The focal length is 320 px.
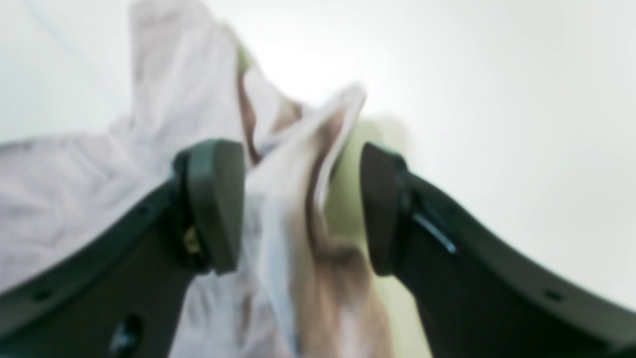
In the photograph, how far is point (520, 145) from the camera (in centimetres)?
16.3

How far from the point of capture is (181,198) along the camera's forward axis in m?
0.082

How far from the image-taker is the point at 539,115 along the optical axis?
0.162 meters

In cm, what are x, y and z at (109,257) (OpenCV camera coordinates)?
(-4.1, 1.6, 6.0)

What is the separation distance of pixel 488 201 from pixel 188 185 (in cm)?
14.5

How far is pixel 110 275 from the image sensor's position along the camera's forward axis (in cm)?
5.7

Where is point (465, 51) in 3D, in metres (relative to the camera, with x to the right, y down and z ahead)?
(0.080, -0.069, 0.178)

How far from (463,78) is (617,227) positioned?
0.098 m

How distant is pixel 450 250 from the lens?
2.69 inches

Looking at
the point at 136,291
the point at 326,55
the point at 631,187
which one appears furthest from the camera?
the point at 326,55

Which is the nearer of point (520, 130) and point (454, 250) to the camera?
point (454, 250)

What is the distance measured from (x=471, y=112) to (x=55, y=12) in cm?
41.4

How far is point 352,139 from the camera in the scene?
191 mm

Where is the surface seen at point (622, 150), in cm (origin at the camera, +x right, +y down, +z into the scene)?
(13.8, -1.3, 14.9)

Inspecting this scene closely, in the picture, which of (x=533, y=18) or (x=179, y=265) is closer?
(x=179, y=265)

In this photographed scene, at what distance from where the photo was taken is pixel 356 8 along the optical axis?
0.205 metres

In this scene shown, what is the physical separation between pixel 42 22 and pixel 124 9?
0.416 ft

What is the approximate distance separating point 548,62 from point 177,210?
0.186 m

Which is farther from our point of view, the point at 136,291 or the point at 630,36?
the point at 630,36

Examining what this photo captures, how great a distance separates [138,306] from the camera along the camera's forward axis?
6.5 centimetres

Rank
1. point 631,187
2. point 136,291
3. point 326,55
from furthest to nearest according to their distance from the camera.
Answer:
point 326,55 > point 631,187 > point 136,291

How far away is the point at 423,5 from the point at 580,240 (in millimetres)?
148

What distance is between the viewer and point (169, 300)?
7.7 cm
